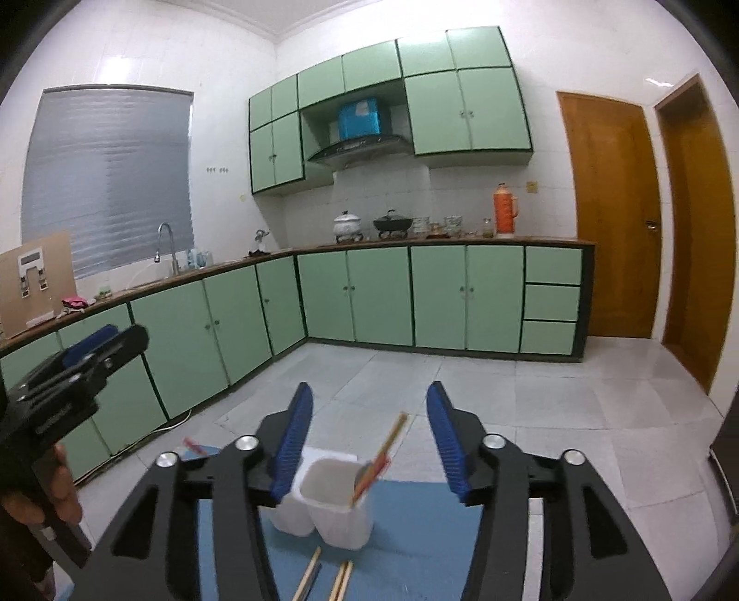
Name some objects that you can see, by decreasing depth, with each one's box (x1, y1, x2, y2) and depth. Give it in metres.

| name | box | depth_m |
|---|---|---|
| green cabinet | [298, 251, 355, 340] | 2.163 |
| white pot | [333, 211, 361, 237] | 2.158 |
| green cabinet | [256, 257, 305, 355] | 2.072 |
| green cabinet | [347, 247, 413, 346] | 1.969 |
| black range hood | [308, 134, 413, 171] | 1.928 |
| green cabinet | [411, 245, 466, 349] | 1.764 |
| green cabinet | [297, 56, 345, 109] | 1.698 |
| green cabinet | [203, 266, 271, 384] | 1.658 |
| green cabinet | [466, 245, 523, 353] | 1.602 |
| green cabinet | [405, 71, 470, 154] | 1.516 |
| orange thermos | [493, 183, 518, 238] | 1.506 |
| green cabinet | [131, 282, 228, 417] | 1.330 |

